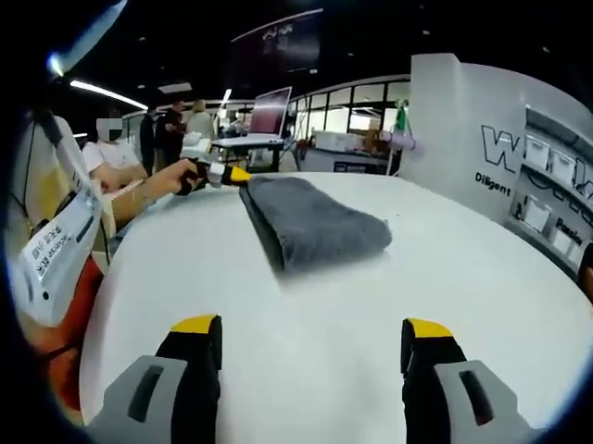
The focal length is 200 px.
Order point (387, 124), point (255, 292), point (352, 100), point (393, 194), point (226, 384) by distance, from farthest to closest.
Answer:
1. point (352, 100)
2. point (387, 124)
3. point (393, 194)
4. point (255, 292)
5. point (226, 384)

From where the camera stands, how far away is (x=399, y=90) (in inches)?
106.34

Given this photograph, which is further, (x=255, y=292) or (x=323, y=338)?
(x=255, y=292)

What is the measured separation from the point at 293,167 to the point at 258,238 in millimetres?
2806

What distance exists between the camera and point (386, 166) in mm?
2562

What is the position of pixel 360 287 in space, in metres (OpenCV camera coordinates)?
(0.063, 0.067, 0.220)

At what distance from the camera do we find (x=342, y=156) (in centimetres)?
222.9

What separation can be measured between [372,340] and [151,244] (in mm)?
334

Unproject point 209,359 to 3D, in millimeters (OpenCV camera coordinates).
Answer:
(-45, 60, 68)

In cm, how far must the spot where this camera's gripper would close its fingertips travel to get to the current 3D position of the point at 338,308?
6.9

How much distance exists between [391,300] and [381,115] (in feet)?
13.52

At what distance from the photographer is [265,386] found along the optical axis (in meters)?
0.11

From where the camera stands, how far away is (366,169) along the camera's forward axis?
97.44 inches

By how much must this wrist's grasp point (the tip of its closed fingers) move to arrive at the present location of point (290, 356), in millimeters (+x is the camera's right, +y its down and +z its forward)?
(-25, 48, 8)

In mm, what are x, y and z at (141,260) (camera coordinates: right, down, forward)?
(-240, 43, 205)

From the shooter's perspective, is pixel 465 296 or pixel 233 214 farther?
pixel 233 214

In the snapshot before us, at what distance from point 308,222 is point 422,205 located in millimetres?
503

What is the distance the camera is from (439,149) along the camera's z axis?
1995 millimetres

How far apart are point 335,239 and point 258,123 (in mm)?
868

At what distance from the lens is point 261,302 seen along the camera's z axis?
0.611 ft

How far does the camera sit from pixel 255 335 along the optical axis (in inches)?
5.92

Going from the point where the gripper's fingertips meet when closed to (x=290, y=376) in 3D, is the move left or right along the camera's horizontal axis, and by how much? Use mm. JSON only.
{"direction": "left", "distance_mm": 24}

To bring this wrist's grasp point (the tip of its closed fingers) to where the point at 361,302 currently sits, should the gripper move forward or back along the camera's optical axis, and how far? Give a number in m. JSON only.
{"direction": "forward", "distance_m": 0.070}

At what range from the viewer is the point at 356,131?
2.81 metres

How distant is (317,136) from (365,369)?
2629 mm

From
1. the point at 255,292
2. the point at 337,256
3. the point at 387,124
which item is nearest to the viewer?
the point at 255,292

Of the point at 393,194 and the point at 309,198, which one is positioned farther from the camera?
the point at 393,194
